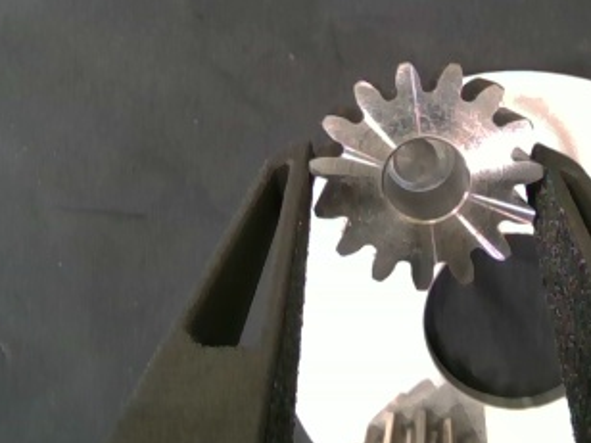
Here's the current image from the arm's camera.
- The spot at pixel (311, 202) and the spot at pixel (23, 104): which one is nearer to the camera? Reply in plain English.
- Comparing the spot at pixel (311, 202) with the spot at pixel (23, 104), the nearer to the camera is the spot at pixel (311, 202).
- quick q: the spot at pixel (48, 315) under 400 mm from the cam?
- yes
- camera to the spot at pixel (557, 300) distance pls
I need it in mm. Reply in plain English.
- Seen from the camera, the spot at pixel (557, 300) lies at a depth of 101 mm.
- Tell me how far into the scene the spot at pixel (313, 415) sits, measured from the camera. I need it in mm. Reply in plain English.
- In camera coordinates, the spot at pixel (313, 415) has a depth of 187 mm.
